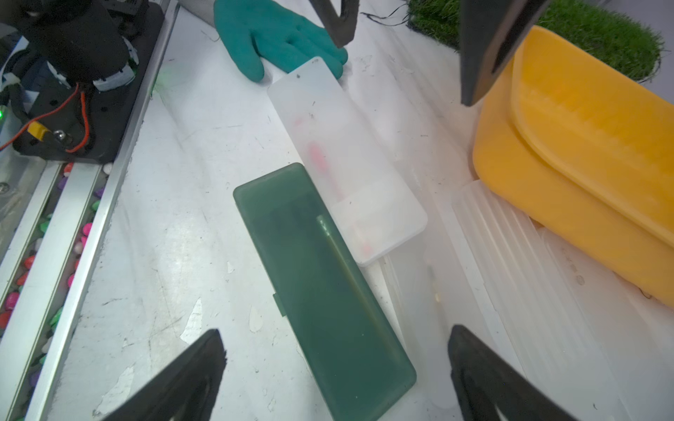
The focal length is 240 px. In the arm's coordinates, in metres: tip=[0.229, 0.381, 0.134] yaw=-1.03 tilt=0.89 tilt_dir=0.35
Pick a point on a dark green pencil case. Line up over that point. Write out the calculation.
Dark green pencil case: pixel (324, 292)
Where the gripper would land: (304, 328)
Gap right in the picture ≈ 0.014 m
Gap up in the picture ≈ 0.025 m
Picture right, in the arm's axes = (cos(yaw), sin(yaw)) = (cos(-1.03), sin(-1.03)) = (0.515, -0.857)
Picture up, in the arm's axes = (-sin(yaw), cos(yaw)) = (0.857, 0.515)
Move = gap right × picture right + gap up × picture up = 0.014 × (0.515, -0.857) + 0.025 × (0.857, 0.515) = (0.029, 0.001) m
Goal = tip + move = (0.229, 0.381) + (0.029, 0.001) = (0.258, 0.382) m
Length of the move = √(0.029² + 0.001²) = 0.029 m
Already lined up (within 0.02 m)? 0.029 ≥ 0.02, so no
